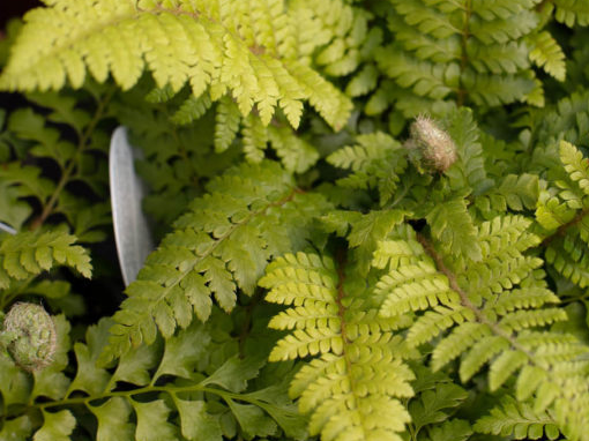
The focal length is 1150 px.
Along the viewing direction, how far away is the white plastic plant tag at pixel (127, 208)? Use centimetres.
42.3 cm
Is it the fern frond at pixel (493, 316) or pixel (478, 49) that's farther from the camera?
pixel (478, 49)
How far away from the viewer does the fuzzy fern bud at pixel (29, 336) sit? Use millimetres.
371 mm
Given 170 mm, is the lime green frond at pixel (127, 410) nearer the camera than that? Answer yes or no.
no
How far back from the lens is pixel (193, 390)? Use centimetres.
38.8 cm
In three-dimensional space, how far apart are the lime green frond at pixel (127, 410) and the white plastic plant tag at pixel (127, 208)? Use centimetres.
7.6 cm
